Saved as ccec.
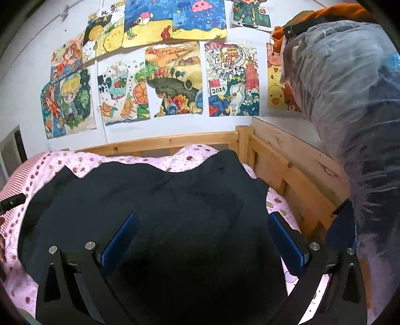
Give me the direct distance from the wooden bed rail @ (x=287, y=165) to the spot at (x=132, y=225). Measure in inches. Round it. roughly 16 inches
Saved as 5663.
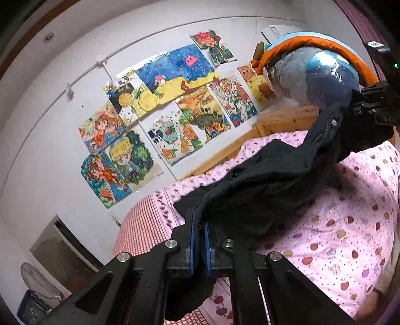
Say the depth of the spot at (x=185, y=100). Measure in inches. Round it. I'd say 37 inches.
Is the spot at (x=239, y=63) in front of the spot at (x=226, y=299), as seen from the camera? No.
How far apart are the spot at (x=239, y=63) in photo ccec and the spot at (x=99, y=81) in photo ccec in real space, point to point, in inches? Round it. Roughly 27 inches in a straight line.
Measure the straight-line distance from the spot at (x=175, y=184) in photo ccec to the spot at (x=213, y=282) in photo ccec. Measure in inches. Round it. Roughly 6 inches in a straight line.
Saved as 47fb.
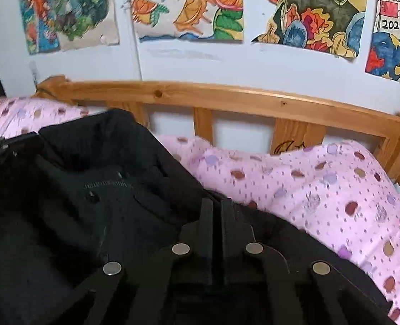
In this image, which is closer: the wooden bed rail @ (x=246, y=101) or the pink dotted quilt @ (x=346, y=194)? It's the pink dotted quilt.
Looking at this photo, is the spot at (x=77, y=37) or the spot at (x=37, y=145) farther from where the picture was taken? The spot at (x=77, y=37) is farther.
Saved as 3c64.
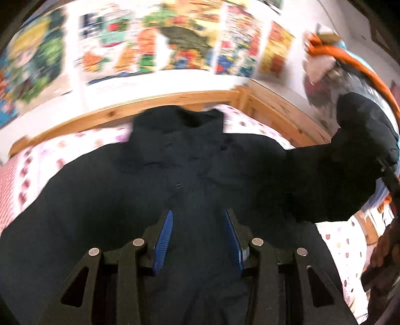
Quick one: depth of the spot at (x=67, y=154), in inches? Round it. About 9 inches from the camera.
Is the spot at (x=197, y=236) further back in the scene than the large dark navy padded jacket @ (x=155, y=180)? No.
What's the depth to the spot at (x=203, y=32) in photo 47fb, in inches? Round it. Depth: 17 inches.
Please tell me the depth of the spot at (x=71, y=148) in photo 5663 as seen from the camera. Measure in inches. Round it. Estimated at 32 inches.
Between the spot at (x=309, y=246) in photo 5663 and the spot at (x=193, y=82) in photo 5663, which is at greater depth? The spot at (x=193, y=82) in photo 5663 is deeper.
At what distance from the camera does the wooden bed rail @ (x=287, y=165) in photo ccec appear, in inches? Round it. Maybe 15 inches.
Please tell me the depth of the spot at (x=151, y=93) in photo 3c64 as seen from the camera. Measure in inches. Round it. The camera is 21 inches from the spot at (x=151, y=93) in photo 3c64.
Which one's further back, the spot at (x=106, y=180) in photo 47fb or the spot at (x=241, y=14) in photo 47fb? Looks like the spot at (x=241, y=14) in photo 47fb.
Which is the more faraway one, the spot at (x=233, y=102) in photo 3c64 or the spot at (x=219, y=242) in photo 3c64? The spot at (x=233, y=102) in photo 3c64, I'd say.
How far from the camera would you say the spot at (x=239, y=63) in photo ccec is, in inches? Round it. Looks like 23 inches.
